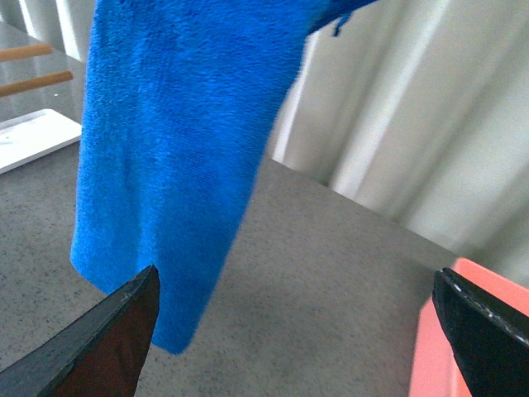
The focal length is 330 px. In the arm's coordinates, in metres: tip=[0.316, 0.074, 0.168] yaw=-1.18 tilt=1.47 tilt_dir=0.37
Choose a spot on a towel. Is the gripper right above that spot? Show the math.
Towel: at (181, 140)
Where the gripper would land: below the picture
Error right in the picture ≈ -0.047 m
Error up in the picture ≈ 0.068 m
Picture right, in the arm's axes = (cos(yaw), sin(yaw)) = (cos(-1.18), sin(-1.18)) = (0.381, -0.925)
Picture up, in the arm's axes = (-sin(yaw), cos(yaw)) = (0.925, 0.381)
Move = error right * picture right + error up * picture up = -0.047 * (0.381, -0.925) + 0.068 * (0.925, 0.381) = (0.045, 0.069) m
New position = tip + move = (0.316, 0.074) + (0.045, 0.069) = (0.361, 0.143) m
Length of the move = sqrt(0.045^2 + 0.069^2) = 0.082 m
Lined up (within 0.02 m)? 0.082 >= 0.02, so no
